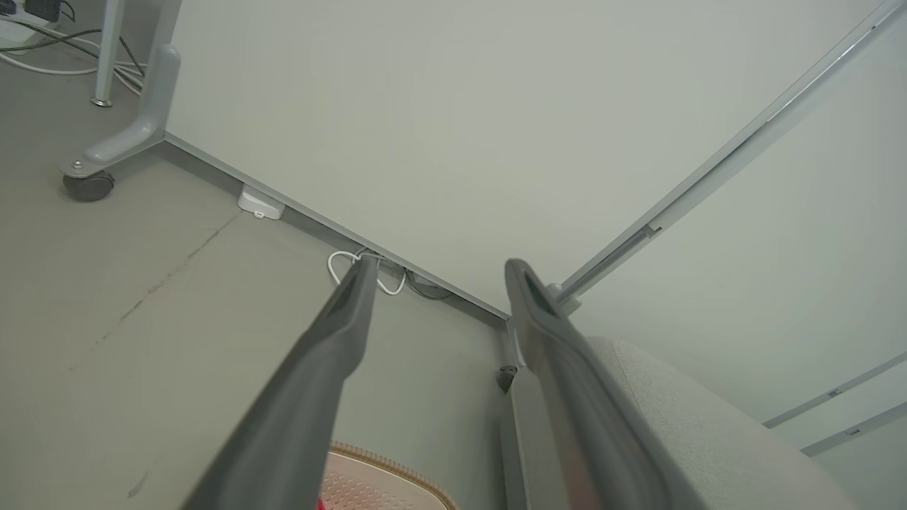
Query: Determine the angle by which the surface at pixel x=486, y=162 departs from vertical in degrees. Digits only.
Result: 1
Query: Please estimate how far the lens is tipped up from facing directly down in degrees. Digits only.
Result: 61
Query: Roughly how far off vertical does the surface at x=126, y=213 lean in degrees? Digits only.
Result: 90
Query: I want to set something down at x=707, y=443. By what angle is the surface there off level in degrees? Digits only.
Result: 8
